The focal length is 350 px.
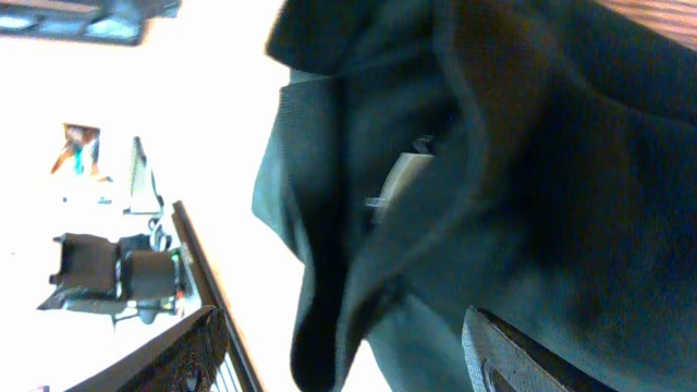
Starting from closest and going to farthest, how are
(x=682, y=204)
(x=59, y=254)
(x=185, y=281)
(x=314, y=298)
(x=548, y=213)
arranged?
1. (x=682, y=204)
2. (x=548, y=213)
3. (x=314, y=298)
4. (x=59, y=254)
5. (x=185, y=281)

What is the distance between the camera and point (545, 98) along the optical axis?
12.5cm

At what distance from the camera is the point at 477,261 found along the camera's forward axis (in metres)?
0.156

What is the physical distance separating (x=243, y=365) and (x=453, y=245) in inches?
11.63

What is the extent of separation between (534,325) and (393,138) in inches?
3.83

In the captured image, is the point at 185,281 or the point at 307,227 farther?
the point at 185,281

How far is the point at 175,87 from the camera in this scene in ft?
1.999

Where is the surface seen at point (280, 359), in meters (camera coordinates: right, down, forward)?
(-0.056, 0.143, 0.306)

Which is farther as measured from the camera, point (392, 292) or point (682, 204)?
point (392, 292)

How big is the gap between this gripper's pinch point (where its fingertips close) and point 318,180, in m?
0.079

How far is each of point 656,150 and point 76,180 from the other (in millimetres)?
2355

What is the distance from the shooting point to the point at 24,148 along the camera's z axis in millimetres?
1725

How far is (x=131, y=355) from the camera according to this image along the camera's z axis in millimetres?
65

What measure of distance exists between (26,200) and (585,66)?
91.83 inches

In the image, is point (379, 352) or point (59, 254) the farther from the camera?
point (59, 254)

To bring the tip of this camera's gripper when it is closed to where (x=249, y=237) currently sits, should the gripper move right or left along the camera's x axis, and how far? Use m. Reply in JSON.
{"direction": "left", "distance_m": 0.097}

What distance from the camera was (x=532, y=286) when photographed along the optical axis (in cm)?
14.1

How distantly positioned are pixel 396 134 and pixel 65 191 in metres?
2.265

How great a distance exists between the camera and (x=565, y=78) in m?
0.126

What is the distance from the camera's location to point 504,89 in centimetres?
11.9

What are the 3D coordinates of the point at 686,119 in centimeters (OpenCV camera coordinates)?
(10.8, -2.4, 11.1)

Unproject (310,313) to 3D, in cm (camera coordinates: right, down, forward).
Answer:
(-1.5, 5.2, 15.4)

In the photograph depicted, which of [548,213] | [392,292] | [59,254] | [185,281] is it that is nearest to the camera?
[548,213]

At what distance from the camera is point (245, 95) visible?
15.04 inches

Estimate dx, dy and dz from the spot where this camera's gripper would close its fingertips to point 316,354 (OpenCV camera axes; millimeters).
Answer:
(-12, 35, 59)

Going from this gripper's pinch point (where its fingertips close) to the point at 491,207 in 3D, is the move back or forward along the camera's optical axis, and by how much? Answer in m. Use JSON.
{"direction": "forward", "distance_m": 0.050}

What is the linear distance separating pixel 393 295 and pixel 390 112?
100 millimetres
